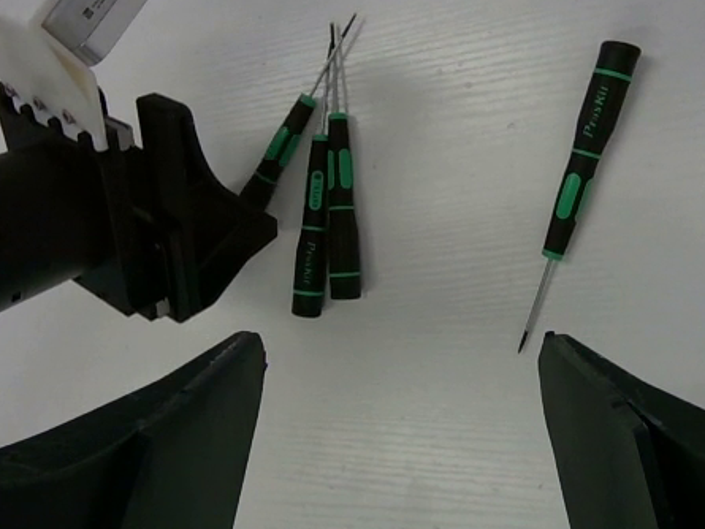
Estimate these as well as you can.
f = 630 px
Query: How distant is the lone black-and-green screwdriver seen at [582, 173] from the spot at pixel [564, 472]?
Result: My estimate is 173 millimetres.
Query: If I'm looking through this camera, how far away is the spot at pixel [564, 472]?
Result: The depth is 124 millimetres.
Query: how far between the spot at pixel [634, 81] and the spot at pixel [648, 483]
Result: I get 229 millimetres.
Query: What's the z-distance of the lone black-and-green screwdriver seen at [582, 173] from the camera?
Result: Roughly 265 millimetres from the viewpoint.
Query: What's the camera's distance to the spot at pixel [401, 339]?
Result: Depth: 326 millimetres.
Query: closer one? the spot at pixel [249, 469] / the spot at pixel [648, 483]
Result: the spot at pixel [648, 483]
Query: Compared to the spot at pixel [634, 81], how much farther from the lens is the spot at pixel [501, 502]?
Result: Roughly 46 millimetres.
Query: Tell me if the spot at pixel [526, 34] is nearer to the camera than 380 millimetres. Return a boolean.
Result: true
